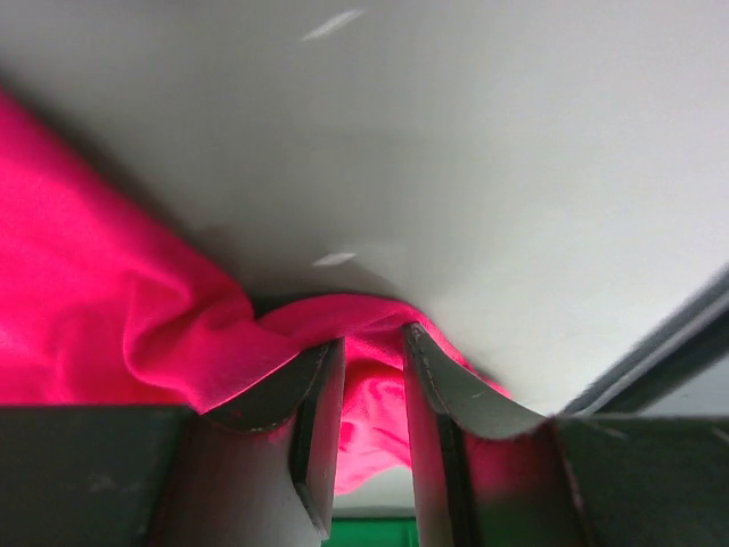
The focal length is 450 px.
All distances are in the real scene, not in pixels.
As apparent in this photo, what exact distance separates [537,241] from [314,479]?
0.270 ft

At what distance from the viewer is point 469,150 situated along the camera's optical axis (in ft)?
0.32

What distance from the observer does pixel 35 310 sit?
12.1cm

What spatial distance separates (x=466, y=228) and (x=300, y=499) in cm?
7.4

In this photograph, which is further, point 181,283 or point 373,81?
point 181,283

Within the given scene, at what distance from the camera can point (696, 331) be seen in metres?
0.16

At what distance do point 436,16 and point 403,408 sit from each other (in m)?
0.14

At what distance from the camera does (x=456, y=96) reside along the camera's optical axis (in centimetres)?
8.6

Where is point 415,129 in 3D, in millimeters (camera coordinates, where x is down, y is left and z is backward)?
(-30, -9, -92)

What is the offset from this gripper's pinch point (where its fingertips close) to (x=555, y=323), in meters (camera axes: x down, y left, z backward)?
(-0.002, -0.063, -0.005)

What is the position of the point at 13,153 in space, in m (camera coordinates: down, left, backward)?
(-0.024, 0.070, -0.087)

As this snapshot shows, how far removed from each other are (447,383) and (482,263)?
4.7 cm

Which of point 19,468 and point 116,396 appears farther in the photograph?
point 116,396

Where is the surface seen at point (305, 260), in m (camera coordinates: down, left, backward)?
(-0.004, 0.018, -0.122)

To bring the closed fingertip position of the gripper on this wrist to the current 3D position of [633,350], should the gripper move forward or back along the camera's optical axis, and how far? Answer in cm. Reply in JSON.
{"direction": "forward", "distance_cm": 2.3}

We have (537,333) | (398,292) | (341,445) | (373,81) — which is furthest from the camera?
(341,445)

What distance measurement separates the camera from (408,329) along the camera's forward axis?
134mm

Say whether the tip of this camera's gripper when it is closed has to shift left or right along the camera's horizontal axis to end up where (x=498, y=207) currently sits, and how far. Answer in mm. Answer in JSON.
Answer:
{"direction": "right", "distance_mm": 31}

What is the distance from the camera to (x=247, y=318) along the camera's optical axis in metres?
0.13

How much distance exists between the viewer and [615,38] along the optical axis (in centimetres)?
7.9

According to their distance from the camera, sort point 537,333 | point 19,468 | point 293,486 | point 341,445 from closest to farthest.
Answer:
point 19,468 → point 293,486 → point 537,333 → point 341,445

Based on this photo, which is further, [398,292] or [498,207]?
[398,292]

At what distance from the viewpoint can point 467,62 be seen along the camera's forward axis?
8.1 cm

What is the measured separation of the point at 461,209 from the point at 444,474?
0.216 ft

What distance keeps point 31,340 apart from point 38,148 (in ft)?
0.22

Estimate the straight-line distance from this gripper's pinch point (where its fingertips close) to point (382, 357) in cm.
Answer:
1.0

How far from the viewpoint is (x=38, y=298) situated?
119 mm
